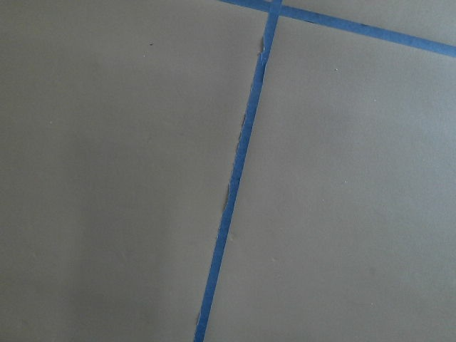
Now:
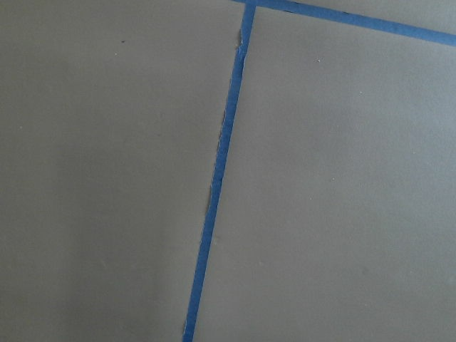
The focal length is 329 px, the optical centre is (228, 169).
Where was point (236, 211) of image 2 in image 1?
[252, 210]
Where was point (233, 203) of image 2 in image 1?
[249, 202]
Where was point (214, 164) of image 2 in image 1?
[233, 164]
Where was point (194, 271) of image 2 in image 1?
[210, 265]
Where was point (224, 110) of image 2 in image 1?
[245, 113]
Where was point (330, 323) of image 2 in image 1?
[338, 319]
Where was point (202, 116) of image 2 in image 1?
[223, 118]
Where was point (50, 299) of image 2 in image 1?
[71, 287]
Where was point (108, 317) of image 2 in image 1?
[126, 306]
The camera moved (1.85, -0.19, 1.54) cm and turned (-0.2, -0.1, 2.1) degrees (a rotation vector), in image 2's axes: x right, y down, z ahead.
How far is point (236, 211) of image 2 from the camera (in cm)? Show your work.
In image 1: (252, 210)
Lens distortion: small
With the camera's turn undone = (252, 210) rotated by (0.2, 0.1, -2.1) degrees = (254, 208)
Parallax in x = 254 - 236 = 18 px
Pixels from centre = 254 - 228 = 26 px
Depth = (focal length × move right - pixels from centre × move ahead) / parallax = (329 × 1.85 - 26 × 1.54) / 18 = (608.65 - 40.04) / 18 = 568.61 / 18 = 31.6 cm
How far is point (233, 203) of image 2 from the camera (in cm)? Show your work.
In image 1: (249, 202)
Lens distortion: small
With the camera's turn undone = (249, 202) rotated by (0.2, 0.1, -2.1) degrees = (251, 200)
Parallax in x = 251 - 233 = 18 px
Pixels from centre = 251 - 228 = 23 px
Depth = (focal length × move right - pixels from centre × move ahead) / parallax = (329 × 1.85 - 23 × 1.54) / 18 = (608.65 - 35.42) / 18 = 573.23 / 18 = 31.8 cm
